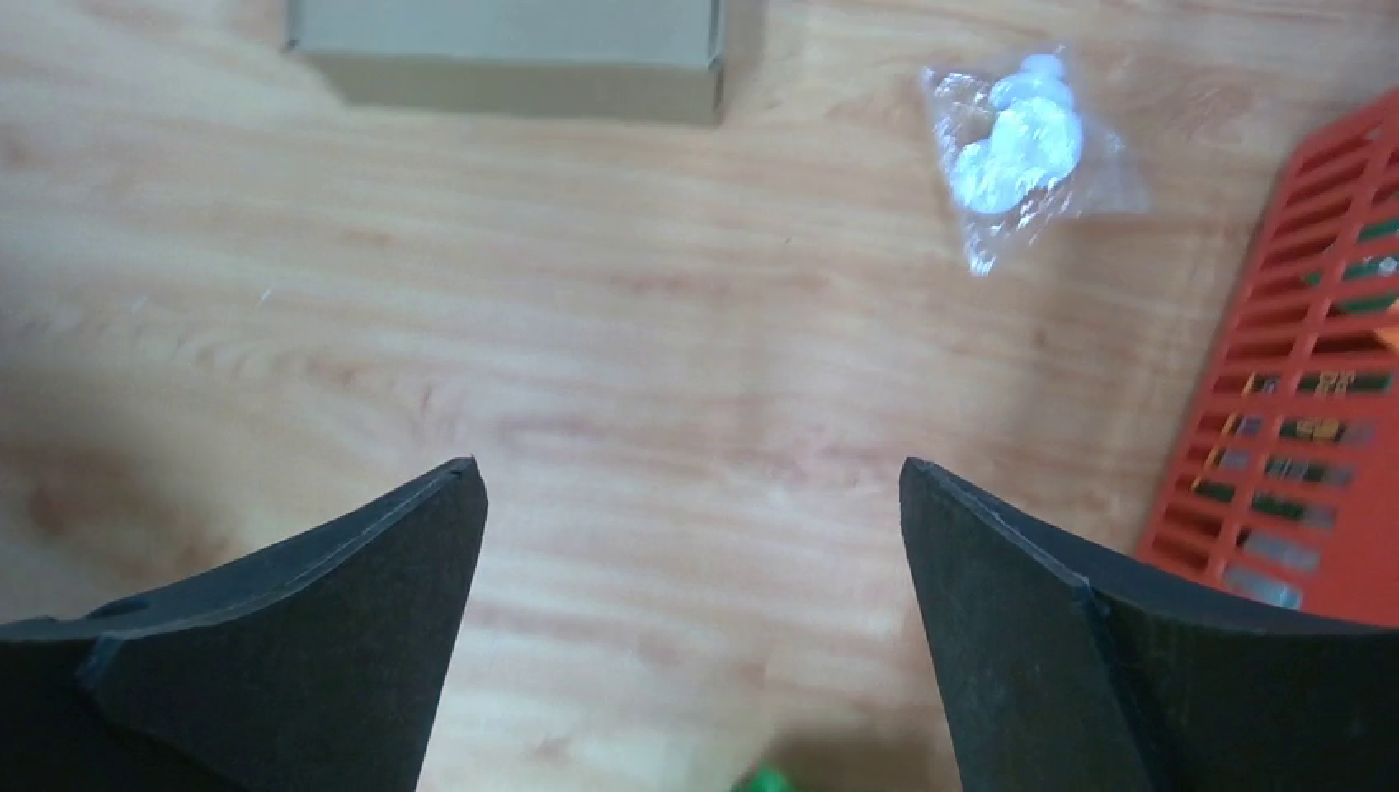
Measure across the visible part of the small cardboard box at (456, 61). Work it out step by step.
Real size ≈ 17.3 cm
Opposite edges: (310, 61), (721, 61)
Apparent size = 721 - 310 = 411 px
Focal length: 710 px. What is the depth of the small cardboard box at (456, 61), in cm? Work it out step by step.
Depth = focal length × real size / apparent size = 710 × 17.3 / 411 = 29.9 cm
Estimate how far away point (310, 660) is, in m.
0.083
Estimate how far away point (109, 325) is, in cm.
34.9
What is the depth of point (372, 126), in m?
0.339
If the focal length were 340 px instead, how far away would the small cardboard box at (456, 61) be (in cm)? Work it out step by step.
Depth = focal length × real size / apparent size = 340 × 17.3 / 411 = 14.3 cm
